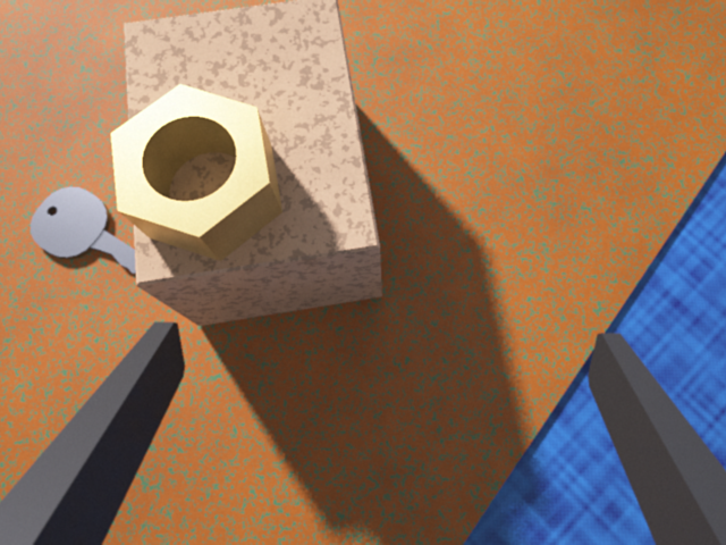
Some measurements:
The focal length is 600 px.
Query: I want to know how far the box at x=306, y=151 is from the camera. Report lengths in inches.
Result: 7.0 inches
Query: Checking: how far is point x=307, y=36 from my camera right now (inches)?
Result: 7.5 inches
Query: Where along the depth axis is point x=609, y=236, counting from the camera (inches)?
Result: 9.0 inches
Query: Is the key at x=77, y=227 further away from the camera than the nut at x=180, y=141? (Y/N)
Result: Y
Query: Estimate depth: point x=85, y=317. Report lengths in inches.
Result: 9.0 inches
